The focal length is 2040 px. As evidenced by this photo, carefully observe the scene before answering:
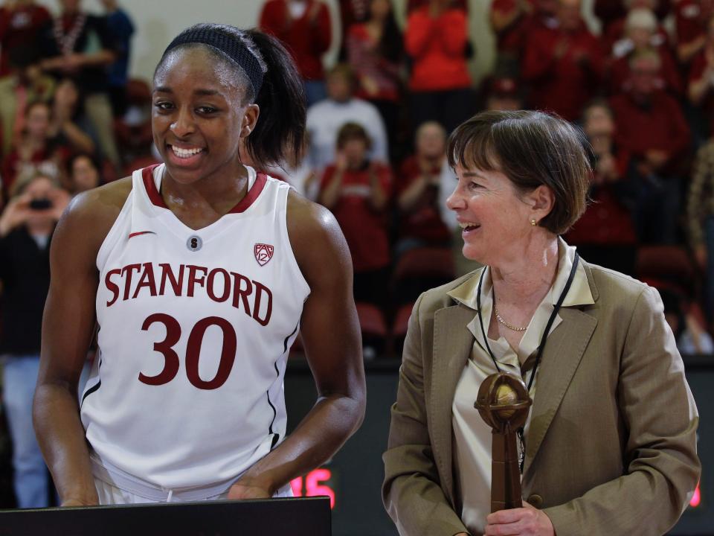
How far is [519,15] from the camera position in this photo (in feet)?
54.5

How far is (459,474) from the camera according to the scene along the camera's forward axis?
14.4ft

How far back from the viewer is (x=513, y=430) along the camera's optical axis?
11.9ft

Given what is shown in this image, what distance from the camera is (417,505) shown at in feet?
14.2

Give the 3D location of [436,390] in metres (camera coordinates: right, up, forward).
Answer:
(0.17, -0.26, 4.38)

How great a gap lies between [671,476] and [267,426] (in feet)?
3.48

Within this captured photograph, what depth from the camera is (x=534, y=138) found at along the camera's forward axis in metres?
4.19

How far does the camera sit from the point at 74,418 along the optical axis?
15.3ft

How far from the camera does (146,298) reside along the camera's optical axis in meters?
4.53

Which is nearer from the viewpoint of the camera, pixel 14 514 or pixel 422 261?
pixel 14 514

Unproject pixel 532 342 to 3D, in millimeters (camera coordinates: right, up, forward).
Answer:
(371, -157, 4316)

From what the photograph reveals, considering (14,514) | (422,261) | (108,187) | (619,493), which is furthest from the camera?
(422,261)

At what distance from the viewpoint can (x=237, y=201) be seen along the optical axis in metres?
4.84

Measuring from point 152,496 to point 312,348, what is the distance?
20.3 inches

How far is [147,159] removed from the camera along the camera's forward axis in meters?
15.2

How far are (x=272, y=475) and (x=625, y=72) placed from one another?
36.3 feet

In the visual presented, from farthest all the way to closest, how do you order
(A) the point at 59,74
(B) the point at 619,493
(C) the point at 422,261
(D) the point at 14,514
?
(A) the point at 59,74, (C) the point at 422,261, (B) the point at 619,493, (D) the point at 14,514

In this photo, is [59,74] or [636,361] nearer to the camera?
[636,361]

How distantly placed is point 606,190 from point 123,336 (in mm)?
9037

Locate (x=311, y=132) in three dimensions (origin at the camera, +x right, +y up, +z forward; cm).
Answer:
(-33, 97, 1467)

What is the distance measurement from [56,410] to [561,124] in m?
1.32

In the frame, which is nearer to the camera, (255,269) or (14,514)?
(14,514)

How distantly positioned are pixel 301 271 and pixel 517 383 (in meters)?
1.20
